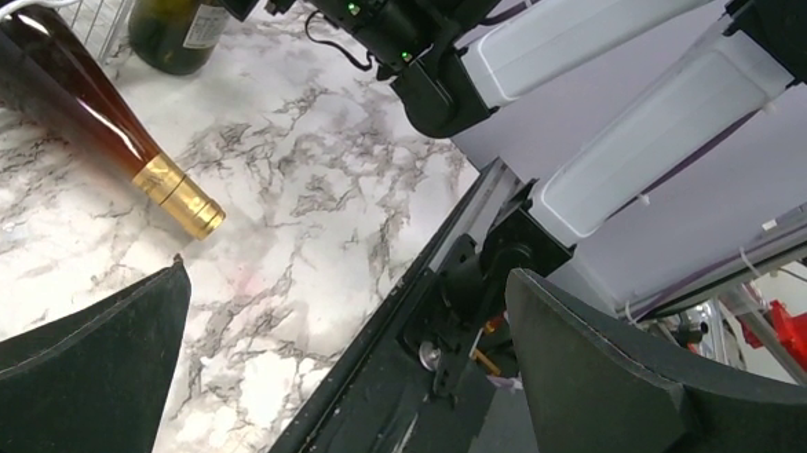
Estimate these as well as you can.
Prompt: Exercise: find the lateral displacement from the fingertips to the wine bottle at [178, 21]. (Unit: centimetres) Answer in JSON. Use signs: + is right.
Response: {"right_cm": -15.2}

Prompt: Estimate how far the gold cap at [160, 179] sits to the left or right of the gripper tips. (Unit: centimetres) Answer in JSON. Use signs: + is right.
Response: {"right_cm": -13.6}

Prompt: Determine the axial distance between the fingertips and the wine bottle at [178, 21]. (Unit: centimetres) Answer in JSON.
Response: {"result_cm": 32.4}

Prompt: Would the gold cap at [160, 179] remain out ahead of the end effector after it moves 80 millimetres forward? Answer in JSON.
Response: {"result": true}

